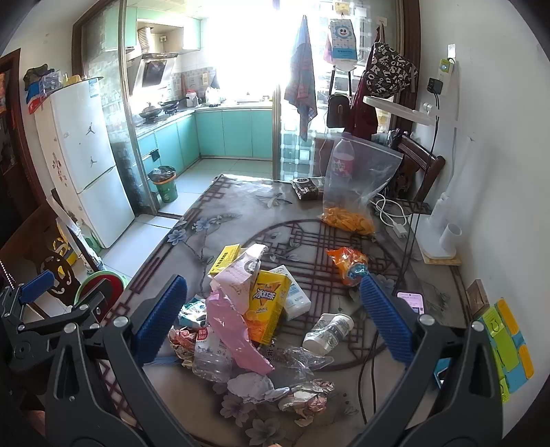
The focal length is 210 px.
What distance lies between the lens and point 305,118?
1.047m

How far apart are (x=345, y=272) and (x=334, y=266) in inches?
2.71

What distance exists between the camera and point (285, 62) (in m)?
0.928

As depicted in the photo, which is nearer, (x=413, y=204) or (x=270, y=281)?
(x=270, y=281)

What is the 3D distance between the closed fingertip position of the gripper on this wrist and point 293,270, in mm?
367

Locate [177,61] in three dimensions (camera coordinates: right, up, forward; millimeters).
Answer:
(-1521, 2443, 2433)

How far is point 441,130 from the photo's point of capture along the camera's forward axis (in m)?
0.583

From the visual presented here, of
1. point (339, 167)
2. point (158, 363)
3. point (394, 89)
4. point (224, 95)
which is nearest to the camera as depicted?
point (158, 363)

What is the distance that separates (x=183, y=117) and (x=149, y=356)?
112.39 inches

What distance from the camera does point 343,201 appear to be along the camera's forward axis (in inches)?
23.37

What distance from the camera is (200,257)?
51.0cm

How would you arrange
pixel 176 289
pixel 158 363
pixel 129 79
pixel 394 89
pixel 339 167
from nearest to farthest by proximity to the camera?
pixel 176 289 < pixel 158 363 < pixel 339 167 < pixel 394 89 < pixel 129 79

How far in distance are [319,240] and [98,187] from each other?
178.1 centimetres

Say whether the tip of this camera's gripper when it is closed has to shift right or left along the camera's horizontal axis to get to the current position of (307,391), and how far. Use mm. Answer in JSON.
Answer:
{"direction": "right", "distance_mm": 50}

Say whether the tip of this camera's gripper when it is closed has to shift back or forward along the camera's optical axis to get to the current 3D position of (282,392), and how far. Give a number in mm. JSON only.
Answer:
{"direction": "forward", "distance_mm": 105}

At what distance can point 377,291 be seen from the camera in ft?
0.307

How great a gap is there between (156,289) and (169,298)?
42.7cm

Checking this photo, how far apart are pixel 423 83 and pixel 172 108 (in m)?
2.730

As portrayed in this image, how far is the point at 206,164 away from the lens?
9.226 ft

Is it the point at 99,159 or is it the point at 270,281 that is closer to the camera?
the point at 270,281

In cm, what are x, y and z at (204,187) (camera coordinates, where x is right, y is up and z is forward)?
(-77.8, 31.9, 228.4)

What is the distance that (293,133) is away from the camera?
1.194 meters

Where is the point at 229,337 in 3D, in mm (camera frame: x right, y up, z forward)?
(-67, -182, 275)

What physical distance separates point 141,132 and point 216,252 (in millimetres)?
1947

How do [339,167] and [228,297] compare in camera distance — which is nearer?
[228,297]

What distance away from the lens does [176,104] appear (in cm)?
230.4

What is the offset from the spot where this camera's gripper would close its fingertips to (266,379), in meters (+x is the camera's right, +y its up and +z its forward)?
(-0.012, -0.218, 0.128)
